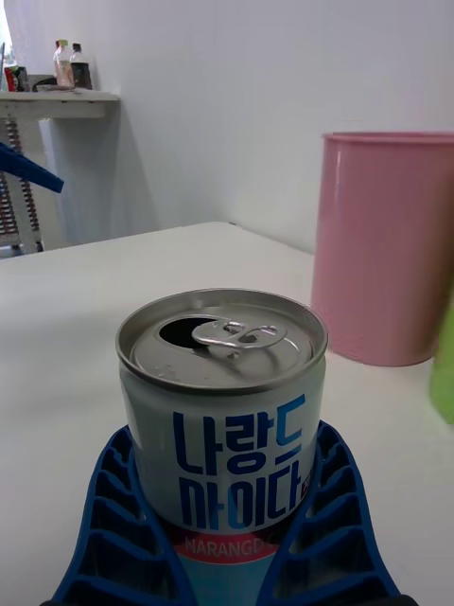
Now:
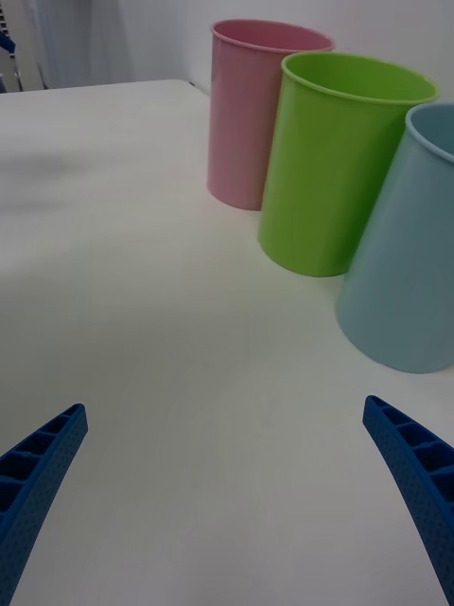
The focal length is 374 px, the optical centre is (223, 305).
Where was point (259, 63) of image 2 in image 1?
[426, 162]
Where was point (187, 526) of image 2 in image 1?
out of view
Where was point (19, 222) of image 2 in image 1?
[52, 433]
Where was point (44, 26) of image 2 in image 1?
[66, 201]
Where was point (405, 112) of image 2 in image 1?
out of view
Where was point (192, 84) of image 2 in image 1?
[233, 225]
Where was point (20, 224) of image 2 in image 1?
[54, 439]
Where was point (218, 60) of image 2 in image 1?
[345, 170]
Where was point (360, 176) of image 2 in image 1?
out of view
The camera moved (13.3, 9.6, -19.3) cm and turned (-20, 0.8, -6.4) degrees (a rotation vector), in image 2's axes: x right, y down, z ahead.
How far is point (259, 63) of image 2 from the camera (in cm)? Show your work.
Match in image 1: (426, 162)
Lens distortion: small
Without the rotation = (426, 162) rotated by (20, -0.8, 6.4) degrees = (489, 15)
Shift in x = 489 - 259 = 230 px
Pixels from centre = 489 - 223 = 266 px
Depth = (focal length * move right - pixels from centre * move ahead) / shift = (374 * 13.3 - 266 * (-19.3)) / 230 = (4974.2 - (-5133.8)) / 230 = 10108 / 230 = 43.9 cm
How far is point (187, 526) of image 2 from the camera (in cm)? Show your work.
Match in image 1: out of view, so can't triangulate
Depth: about 28.1 cm
